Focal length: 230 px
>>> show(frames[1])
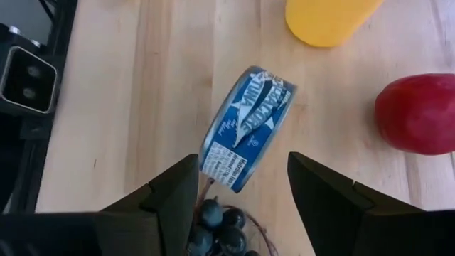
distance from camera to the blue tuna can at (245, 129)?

126 millimeters.

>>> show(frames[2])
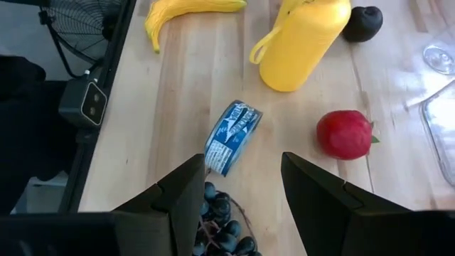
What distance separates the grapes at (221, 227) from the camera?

246 millimeters.

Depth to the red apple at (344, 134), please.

269 millimeters.

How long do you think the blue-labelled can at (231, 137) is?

77 millimeters.

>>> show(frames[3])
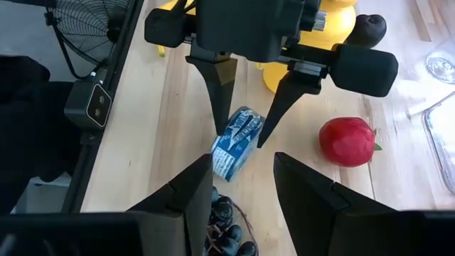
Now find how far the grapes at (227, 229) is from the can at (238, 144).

95 millimeters.

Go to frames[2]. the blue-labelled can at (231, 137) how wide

35 millimeters.

